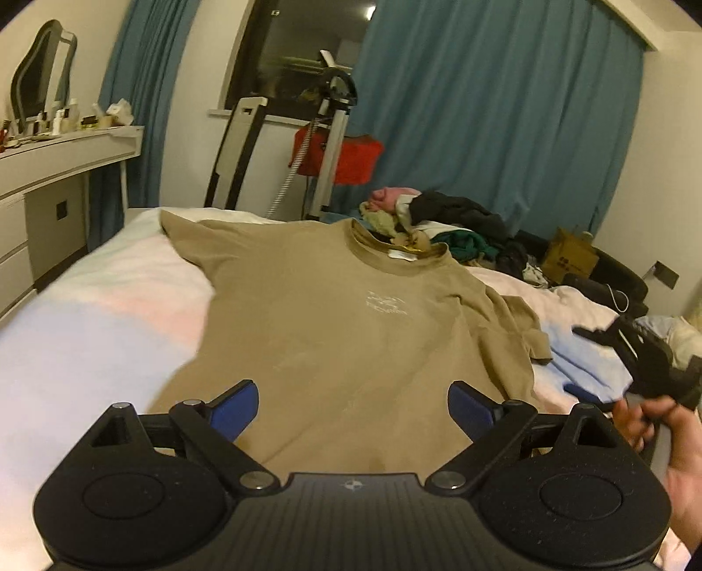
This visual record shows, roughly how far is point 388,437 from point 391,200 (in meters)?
1.251

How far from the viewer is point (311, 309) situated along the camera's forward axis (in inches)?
15.67

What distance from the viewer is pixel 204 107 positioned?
137.4cm

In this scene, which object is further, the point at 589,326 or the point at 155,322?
the point at 589,326

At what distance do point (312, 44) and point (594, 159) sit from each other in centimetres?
163.8

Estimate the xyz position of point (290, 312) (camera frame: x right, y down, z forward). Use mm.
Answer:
(-79, 10, 389)

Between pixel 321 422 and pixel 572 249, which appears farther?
pixel 572 249

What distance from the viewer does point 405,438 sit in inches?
10.69

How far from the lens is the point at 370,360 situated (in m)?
0.347

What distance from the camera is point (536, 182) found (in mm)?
1371

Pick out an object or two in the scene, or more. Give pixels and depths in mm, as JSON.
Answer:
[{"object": "bed", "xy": [101, 315], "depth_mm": 285}]

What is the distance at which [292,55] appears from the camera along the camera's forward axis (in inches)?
53.51

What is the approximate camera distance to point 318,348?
0.348 metres

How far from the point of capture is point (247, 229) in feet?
1.714

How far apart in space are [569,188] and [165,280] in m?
1.804

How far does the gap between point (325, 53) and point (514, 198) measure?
44.12 inches

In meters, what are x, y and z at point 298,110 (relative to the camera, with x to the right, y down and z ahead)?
(-0.308, -1.018, 1.492)
